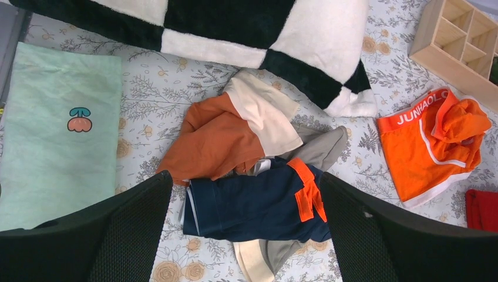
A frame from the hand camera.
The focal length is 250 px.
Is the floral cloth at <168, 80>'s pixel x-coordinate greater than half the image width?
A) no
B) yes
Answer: A
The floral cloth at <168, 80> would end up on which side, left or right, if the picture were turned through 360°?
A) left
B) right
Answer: A
